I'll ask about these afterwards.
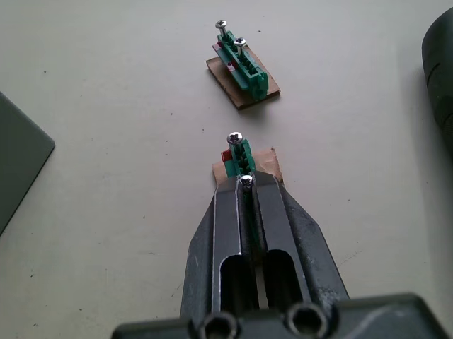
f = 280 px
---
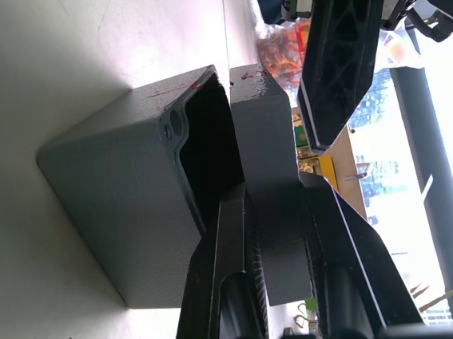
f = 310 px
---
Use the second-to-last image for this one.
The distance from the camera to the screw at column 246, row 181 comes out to 101 mm.
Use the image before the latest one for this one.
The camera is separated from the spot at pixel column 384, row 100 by 129 mm.
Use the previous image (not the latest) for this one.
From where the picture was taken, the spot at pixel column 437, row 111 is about 118 mm away.
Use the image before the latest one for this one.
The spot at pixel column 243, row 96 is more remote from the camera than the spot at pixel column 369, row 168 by 27 mm.
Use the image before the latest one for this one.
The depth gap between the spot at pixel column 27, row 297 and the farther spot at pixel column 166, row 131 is 32 mm.
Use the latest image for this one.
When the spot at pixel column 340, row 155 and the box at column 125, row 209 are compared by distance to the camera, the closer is the box at column 125, row 209.
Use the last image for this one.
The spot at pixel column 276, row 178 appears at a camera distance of 84 mm.
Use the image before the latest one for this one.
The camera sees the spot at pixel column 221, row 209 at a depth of 82 mm.
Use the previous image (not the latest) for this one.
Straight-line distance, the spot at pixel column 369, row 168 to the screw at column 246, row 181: 52 mm.
